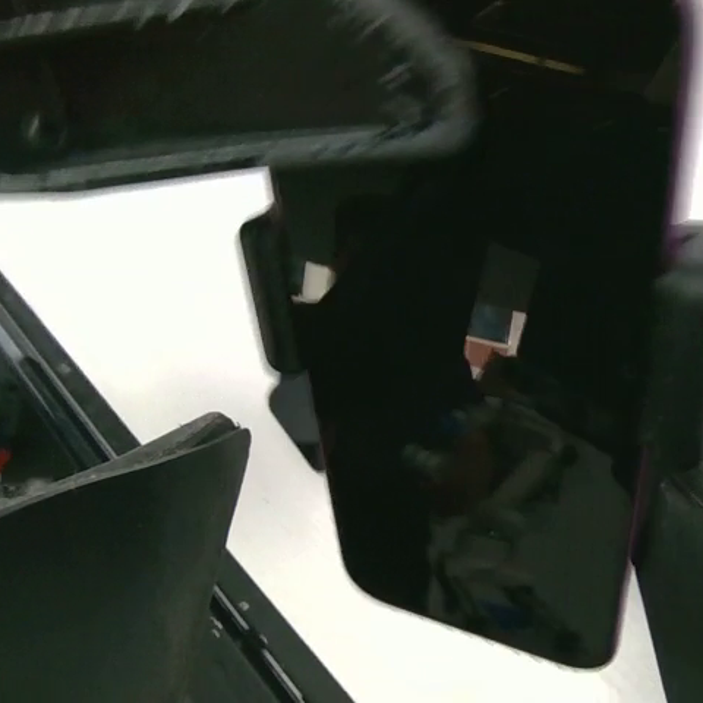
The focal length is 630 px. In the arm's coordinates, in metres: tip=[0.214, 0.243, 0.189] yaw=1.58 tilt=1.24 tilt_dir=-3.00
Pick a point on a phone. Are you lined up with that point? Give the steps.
Phone: at (456, 274)
Going straight down, the gripper lands at: (425, 426)
Gap right in the picture ≈ 0.023 m
Gap up in the picture ≈ 0.015 m
Picture right, in the arm's axes = (cos(yaw), sin(yaw)) = (cos(1.58), sin(1.58)) = (-0.009, 1.000)
Picture up, in the arm's axes = (-sin(yaw), cos(yaw)) = (-1.000, -0.009)
Move = gap right · picture right + gap up · picture up = 0.023 · (-0.009, 1.000) + 0.015 · (-1.000, -0.009) = (-0.015, 0.023) m
Goal = tip + move = (0.214, 0.243) + (-0.015, 0.023) = (0.199, 0.266) m
Distance to move = √((-0.015)² + 0.023²) = 0.027 m
Lined up (within 0.02 m)? 0.027 ≥ 0.02, so no
